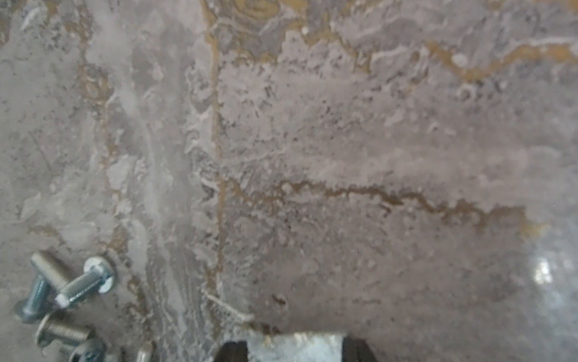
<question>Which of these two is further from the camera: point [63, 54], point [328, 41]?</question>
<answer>Point [63, 54]</answer>
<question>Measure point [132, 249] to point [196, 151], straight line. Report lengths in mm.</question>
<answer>About 41 millimetres</answer>
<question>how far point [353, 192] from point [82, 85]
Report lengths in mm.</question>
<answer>About 84 millimetres</answer>
